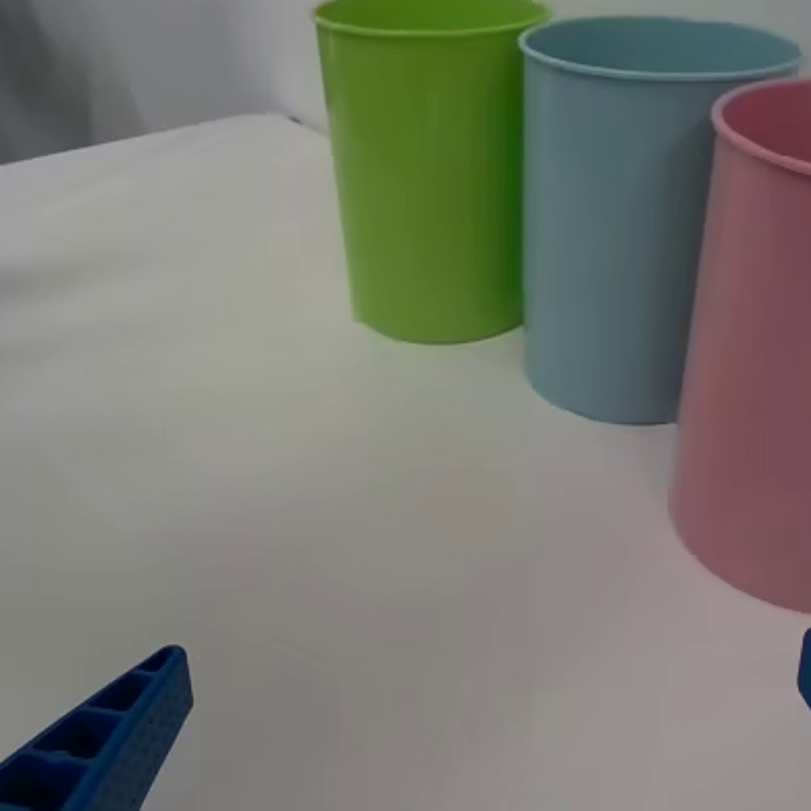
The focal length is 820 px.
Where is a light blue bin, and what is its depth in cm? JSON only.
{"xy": [618, 144], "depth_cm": 43.4}
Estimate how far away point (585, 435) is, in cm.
53.5
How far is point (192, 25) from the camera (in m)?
1.197
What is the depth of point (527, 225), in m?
0.522
